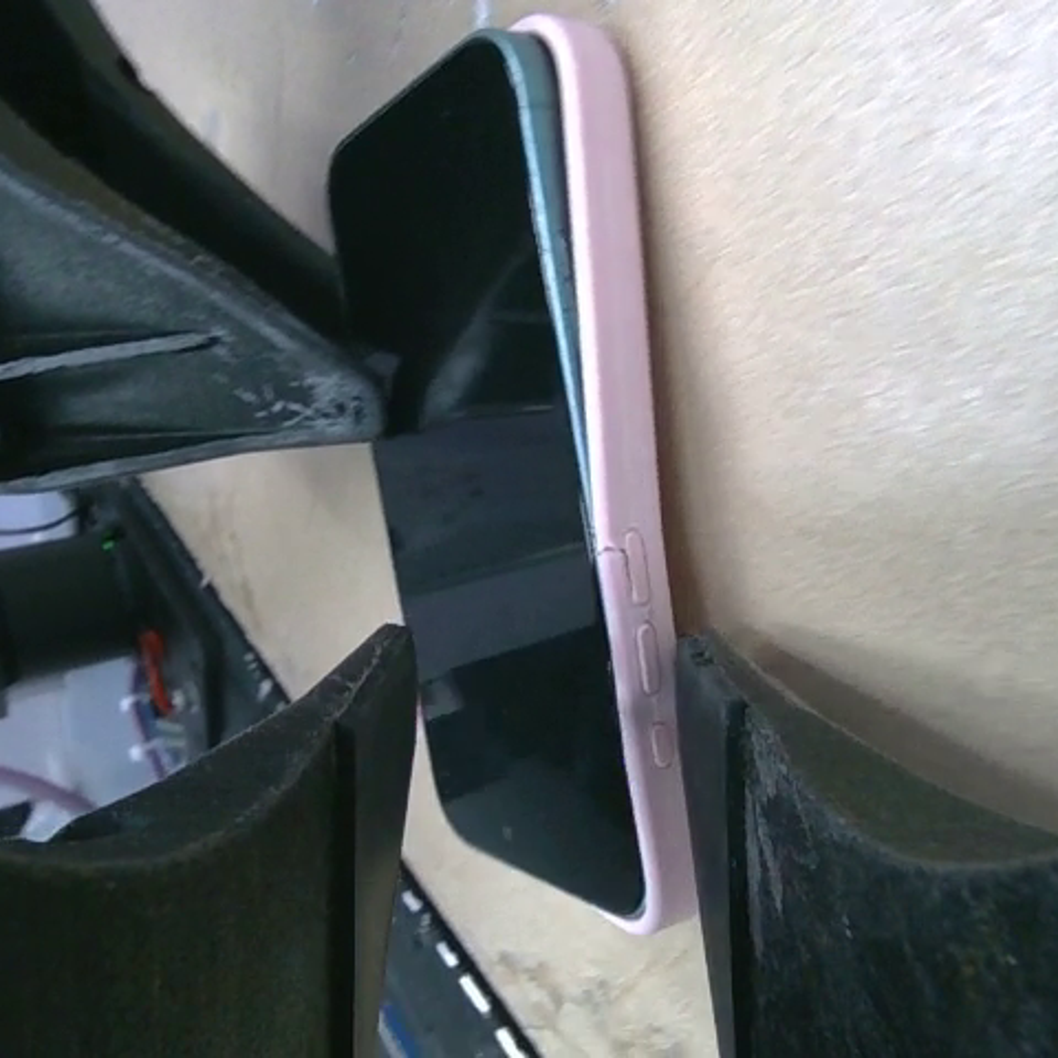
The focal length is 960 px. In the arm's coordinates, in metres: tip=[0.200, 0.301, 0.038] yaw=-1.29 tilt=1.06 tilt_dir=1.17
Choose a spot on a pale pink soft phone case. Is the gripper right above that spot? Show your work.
Pale pink soft phone case: pixel (594, 82)
Going straight down, the gripper lands at: (599, 627)
Offset right in the picture ≈ -0.011 m
Offset up in the picture ≈ 0.083 m
Picture right, in the arm's axes = (cos(yaw), sin(yaw)) = (cos(-1.29), sin(-1.29)) = (0.277, -0.961)
Picture up, in the arm's axes = (-sin(yaw), cos(yaw)) = (0.961, 0.277)
Move = offset right × picture right + offset up × picture up = -0.011 × (0.277, -0.961) + 0.083 × (0.961, 0.277) = (0.077, 0.034) m
New position = tip + move = (0.200, 0.301) + (0.077, 0.034) = (0.277, 0.335) m
Length of the move = √(0.077² + 0.034²) = 0.084 m
Lined up (within 0.02 m)? 0.084 ≥ 0.02, so no
